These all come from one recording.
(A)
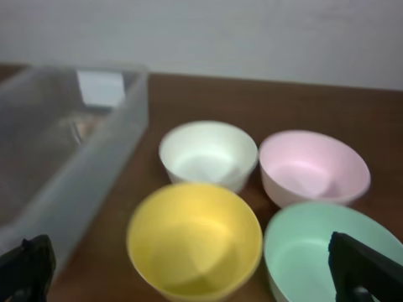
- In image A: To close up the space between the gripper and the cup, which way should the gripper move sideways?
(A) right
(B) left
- A
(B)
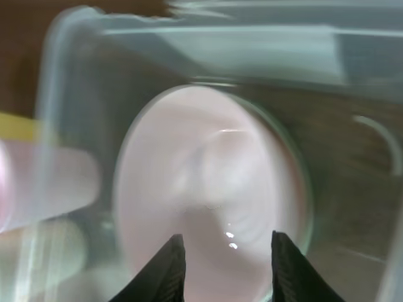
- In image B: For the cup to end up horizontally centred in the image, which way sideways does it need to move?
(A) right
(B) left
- A
